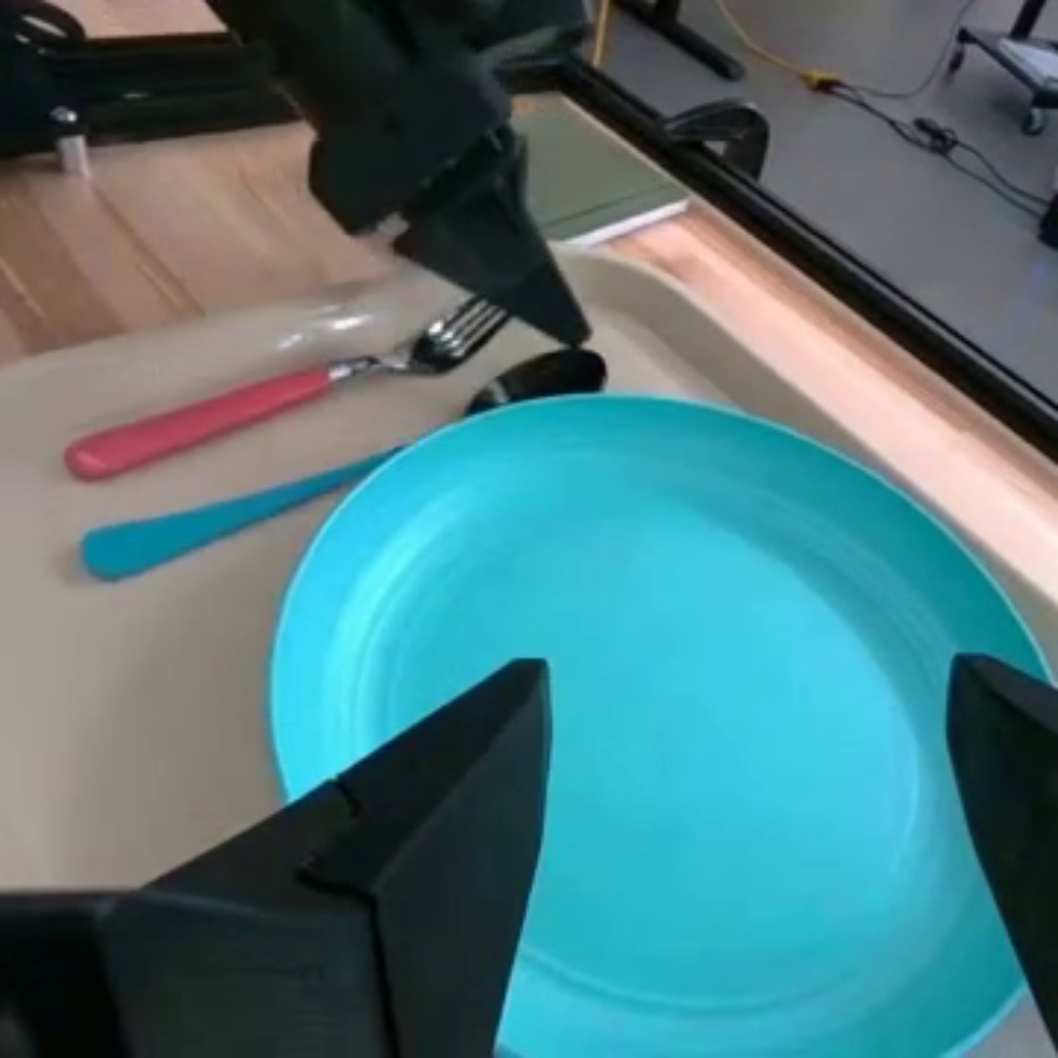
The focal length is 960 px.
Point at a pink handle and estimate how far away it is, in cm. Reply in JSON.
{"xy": [127, 445], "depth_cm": 33.6}
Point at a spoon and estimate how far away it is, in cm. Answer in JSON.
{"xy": [127, 548], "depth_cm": 31.2}
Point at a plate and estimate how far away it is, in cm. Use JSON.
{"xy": [636, 539], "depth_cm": 36.4}
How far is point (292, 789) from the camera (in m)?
0.237
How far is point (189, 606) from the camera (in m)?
0.306
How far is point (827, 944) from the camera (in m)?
0.277
